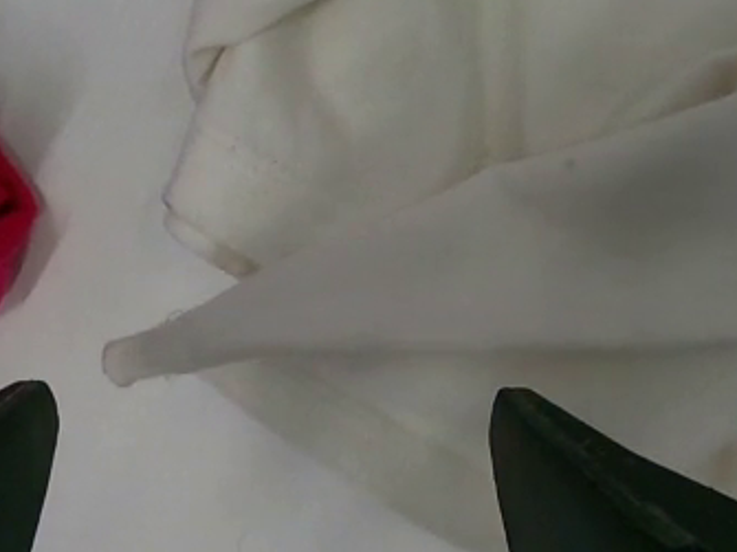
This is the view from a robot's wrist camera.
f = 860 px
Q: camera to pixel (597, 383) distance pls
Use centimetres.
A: 19.5 cm.
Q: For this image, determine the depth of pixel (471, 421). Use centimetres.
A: 21.1 cm.
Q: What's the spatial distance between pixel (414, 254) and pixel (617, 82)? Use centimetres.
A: 5.4 cm.
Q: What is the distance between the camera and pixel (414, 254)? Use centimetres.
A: 17.9 cm.
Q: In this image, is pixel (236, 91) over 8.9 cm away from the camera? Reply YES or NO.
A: YES.
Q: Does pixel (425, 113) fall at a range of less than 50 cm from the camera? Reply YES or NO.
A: YES.
